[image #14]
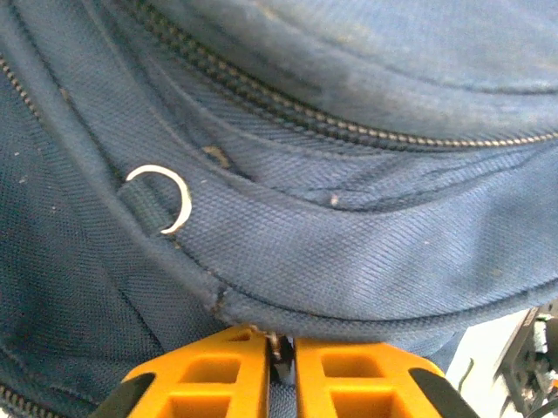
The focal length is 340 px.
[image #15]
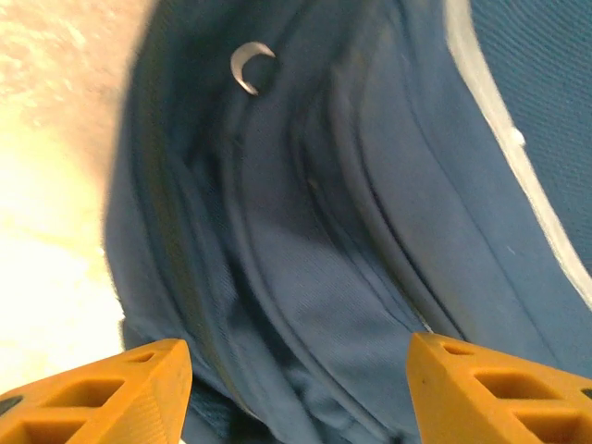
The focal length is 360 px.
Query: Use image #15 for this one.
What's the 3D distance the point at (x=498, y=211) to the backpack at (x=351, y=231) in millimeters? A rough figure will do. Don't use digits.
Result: sixty-five millimetres
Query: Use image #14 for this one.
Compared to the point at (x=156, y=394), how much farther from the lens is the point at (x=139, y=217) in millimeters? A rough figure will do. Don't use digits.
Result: twenty-two millimetres
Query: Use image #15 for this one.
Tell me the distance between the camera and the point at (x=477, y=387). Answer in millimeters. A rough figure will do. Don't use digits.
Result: sixty-four millimetres
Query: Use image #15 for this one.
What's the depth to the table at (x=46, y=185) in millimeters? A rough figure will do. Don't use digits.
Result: one hundred thirty-seven millimetres
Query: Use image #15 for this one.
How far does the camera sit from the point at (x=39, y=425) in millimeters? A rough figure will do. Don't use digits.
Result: fifty-nine millimetres
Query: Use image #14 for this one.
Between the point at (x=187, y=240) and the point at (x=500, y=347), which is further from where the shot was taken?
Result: the point at (x=500, y=347)
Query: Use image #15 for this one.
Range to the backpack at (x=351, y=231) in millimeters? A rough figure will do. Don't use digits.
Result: one hundred thirty-six millimetres
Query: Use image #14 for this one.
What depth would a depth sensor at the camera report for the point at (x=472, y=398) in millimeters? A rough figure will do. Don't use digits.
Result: three hundred four millimetres
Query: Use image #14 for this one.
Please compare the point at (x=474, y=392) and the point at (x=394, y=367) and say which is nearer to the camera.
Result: the point at (x=394, y=367)
